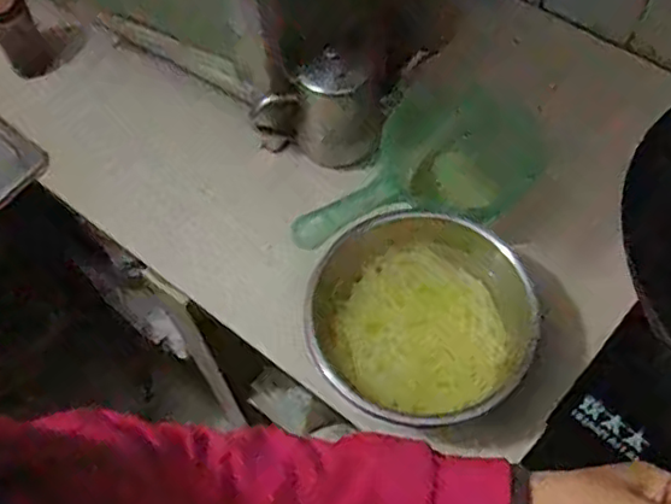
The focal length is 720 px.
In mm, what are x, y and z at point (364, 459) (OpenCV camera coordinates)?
(16, 118, 411)

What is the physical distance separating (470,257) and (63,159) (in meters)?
0.509

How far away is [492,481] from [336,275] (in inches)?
13.83

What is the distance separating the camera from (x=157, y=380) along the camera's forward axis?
3.838ft

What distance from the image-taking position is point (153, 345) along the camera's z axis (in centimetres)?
114.3

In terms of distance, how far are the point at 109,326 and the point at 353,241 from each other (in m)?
0.530

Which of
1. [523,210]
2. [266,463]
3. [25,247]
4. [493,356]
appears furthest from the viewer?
[25,247]

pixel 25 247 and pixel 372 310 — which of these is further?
pixel 25 247

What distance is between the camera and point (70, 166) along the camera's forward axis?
35.12 inches

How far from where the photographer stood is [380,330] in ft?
2.374

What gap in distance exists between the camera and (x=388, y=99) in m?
0.805

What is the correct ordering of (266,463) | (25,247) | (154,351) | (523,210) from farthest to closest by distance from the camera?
(154,351) → (25,247) → (523,210) → (266,463)

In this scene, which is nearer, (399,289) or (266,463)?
(266,463)

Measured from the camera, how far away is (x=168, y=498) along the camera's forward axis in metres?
0.387

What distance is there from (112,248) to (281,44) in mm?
427

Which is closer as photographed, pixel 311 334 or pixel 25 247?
pixel 311 334

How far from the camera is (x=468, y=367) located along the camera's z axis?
0.713 m

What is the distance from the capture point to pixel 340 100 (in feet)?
2.641

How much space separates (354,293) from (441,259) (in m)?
0.095

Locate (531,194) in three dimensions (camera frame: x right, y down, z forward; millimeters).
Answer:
(213, -62, 786)

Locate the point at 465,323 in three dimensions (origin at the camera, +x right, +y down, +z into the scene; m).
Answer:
(0.130, 0.072, 0.725)

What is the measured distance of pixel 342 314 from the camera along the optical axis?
0.722 metres

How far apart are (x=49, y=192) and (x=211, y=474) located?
0.616 meters
